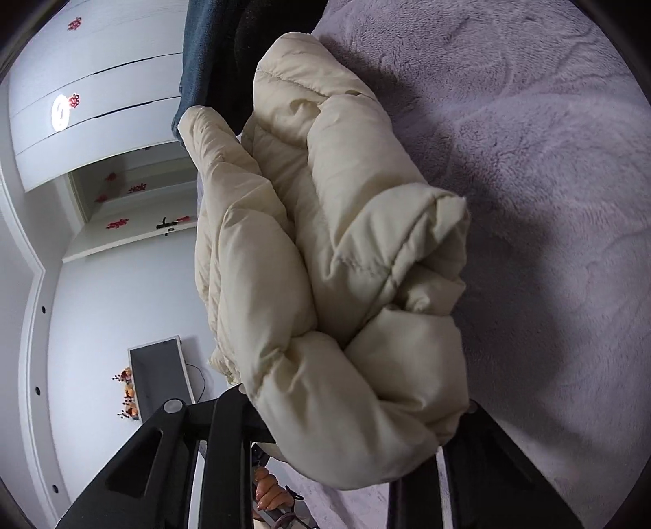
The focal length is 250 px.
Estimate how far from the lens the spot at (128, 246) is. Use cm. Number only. 176.7
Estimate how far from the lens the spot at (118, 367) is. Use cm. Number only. 118.3
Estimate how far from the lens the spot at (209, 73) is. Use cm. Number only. 16.3
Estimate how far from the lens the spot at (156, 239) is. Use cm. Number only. 189.2
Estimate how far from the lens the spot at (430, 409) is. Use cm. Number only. 4.8
